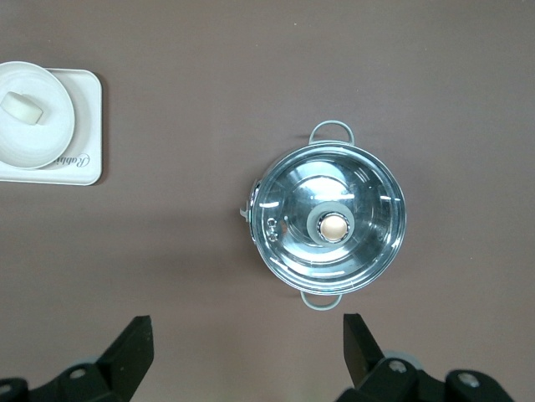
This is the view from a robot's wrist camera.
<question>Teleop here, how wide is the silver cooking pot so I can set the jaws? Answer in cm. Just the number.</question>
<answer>24.4</answer>
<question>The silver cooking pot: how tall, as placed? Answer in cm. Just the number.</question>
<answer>18.1</answer>
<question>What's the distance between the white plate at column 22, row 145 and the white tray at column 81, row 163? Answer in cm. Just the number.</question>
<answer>12.2</answer>
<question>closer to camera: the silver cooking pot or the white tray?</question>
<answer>silver cooking pot</answer>
